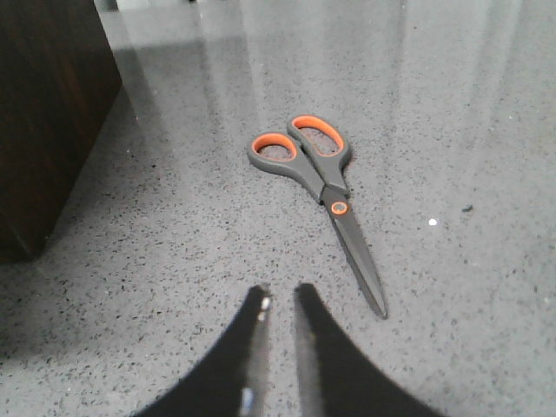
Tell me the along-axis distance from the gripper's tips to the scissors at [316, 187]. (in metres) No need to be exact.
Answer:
~0.19 metres
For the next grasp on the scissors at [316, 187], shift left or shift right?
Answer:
right
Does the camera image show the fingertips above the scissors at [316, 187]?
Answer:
no
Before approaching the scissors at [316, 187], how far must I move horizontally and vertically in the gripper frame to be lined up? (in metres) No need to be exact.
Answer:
right: 0.03 metres; down: 0.03 metres
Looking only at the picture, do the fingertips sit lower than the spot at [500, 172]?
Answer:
yes
